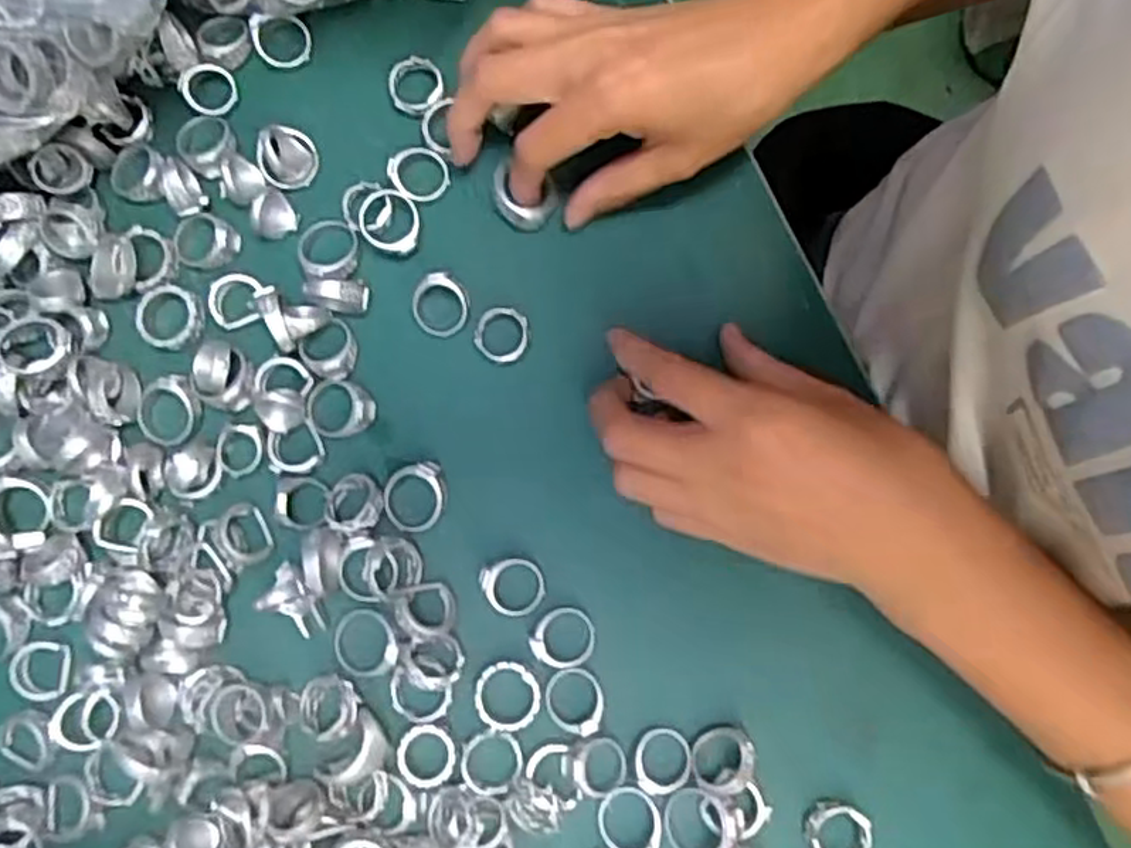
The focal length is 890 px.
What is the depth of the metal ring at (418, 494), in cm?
35.7
